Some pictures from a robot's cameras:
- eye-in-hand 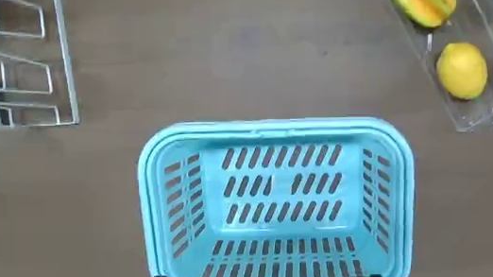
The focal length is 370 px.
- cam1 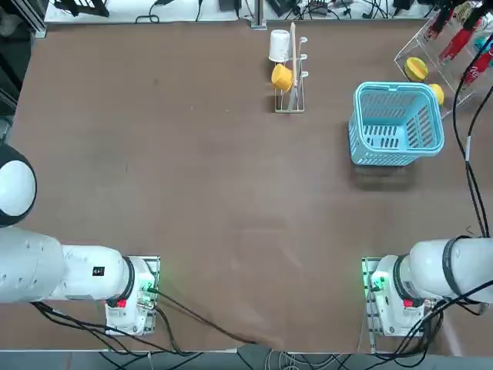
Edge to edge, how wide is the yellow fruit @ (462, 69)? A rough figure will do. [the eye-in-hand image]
0.07 m

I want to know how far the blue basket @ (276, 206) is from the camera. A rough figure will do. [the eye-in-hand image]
0.62 m

